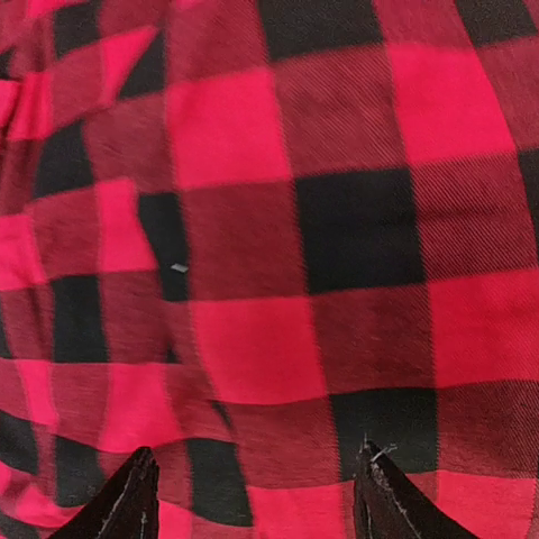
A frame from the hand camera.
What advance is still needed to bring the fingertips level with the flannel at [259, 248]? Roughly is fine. Along the gripper's pointing direction, the flannel at [259, 248] lies ahead of the fingertips by 5 cm.
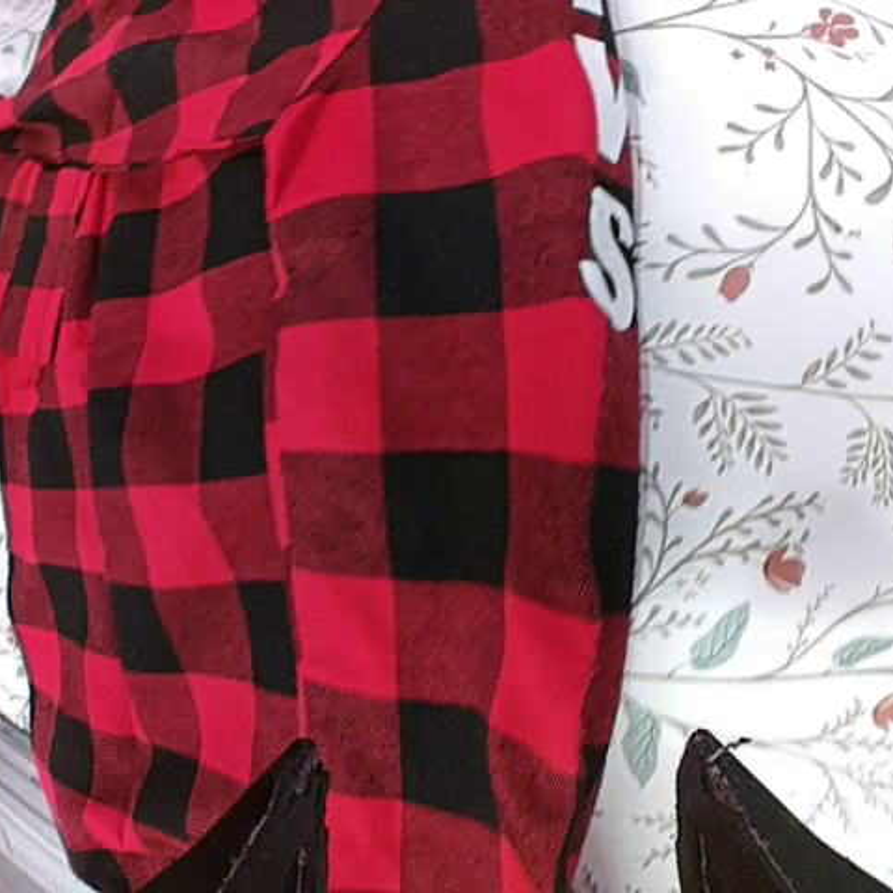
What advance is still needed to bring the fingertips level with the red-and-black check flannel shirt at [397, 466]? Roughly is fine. Along the gripper's pointing direction, the red-and-black check flannel shirt at [397, 466] lies ahead of the fingertips by 10 cm.
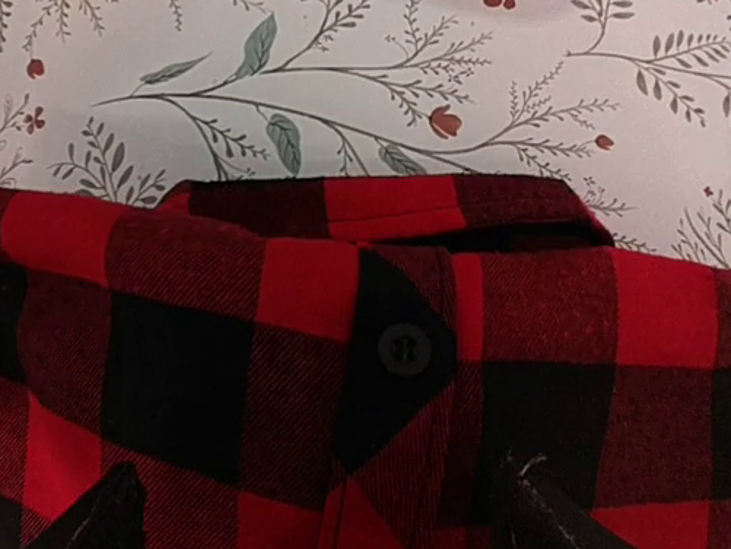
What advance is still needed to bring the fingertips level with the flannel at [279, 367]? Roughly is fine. Along the gripper's pointing direction, the flannel at [279, 367] lies ahead of the fingertips by 2 cm.
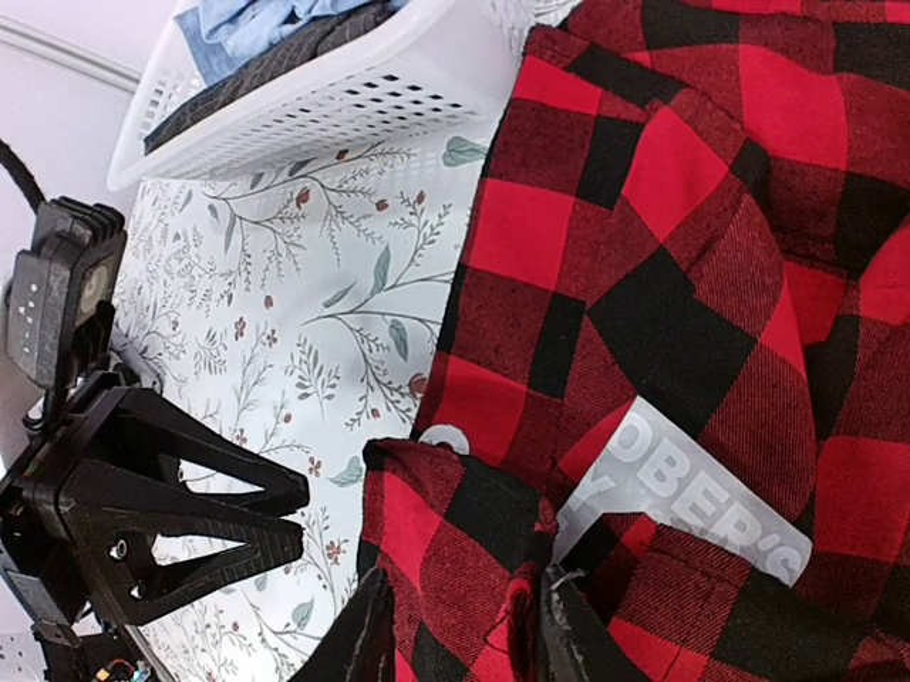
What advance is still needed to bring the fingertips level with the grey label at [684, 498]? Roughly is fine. Along the gripper's pointing direction, the grey label at [684, 498] lies ahead of the fingertips by 3 cm.
